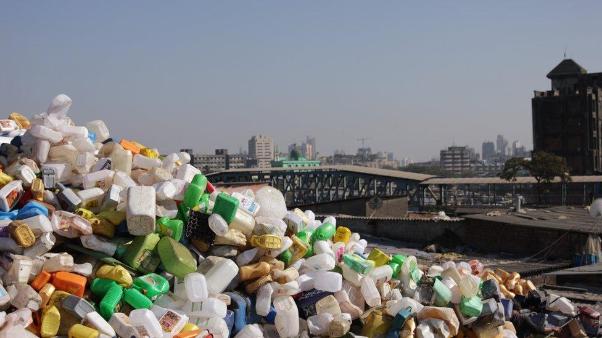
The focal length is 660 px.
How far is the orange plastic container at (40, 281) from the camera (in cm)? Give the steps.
Edge pixels: (49, 272), (34, 289)
Actual size ~ 18.1 cm
Apparent size = sqrt((49 - 34)**2 + (289 - 272)**2) = 23 px
Depth = focal length * actual size / apparent size = 660 * 18.1 / 23 = 519.4 cm
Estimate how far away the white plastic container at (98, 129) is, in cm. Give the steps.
Edge pixels: (91, 120), (105, 140)
Actual size ~ 28.9 cm
Apparent size = sqrt((105 - 91)**2 + (140 - 120)**2) = 24 px
Depth = focal length * actual size / apparent size = 660 * 28.9 / 24 = 794.8 cm
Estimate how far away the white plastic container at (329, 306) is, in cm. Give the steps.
Edge pixels: (315, 305), (339, 305)
Actual size ~ 22.0 cm
Apparent size = 339 - 315 = 24 px
Depth = focal length * actual size / apparent size = 660 * 22.0 / 24 = 605.0 cm
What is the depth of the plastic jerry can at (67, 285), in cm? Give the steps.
Edge pixels: (51, 277), (85, 288)
Actual size ~ 28.9 cm
Apparent size = sqrt((85 - 51)**2 + (288 - 277)**2) = 36 px
Depth = focal length * actual size / apparent size = 660 * 28.9 / 36 = 529.8 cm
